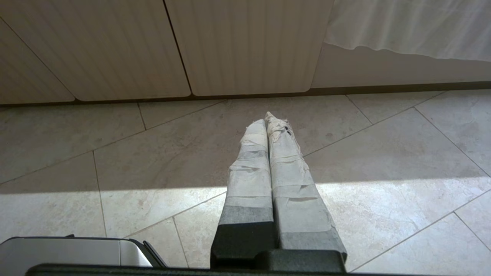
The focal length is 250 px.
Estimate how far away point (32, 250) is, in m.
0.442
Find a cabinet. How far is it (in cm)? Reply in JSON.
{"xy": [245, 45], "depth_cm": 72.0}
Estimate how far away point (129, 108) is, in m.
0.943
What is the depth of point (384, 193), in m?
0.736
